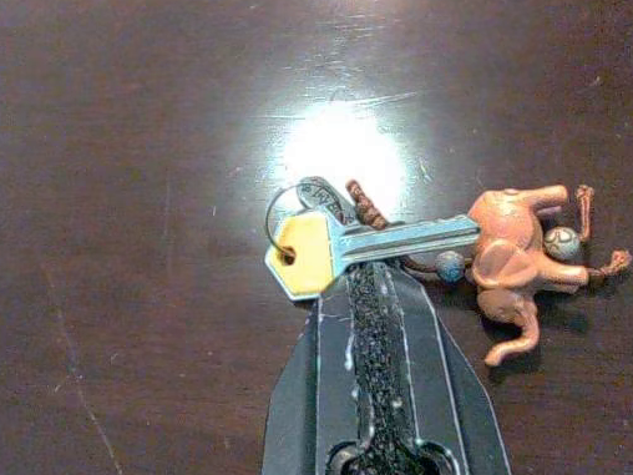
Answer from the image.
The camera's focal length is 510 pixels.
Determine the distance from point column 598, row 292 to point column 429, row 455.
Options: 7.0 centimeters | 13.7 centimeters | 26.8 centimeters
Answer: 7.0 centimeters
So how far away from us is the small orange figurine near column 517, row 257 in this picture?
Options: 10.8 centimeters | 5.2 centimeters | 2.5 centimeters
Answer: 10.8 centimeters
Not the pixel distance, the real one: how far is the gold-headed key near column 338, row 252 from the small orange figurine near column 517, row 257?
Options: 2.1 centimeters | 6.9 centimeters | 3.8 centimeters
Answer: 3.8 centimeters
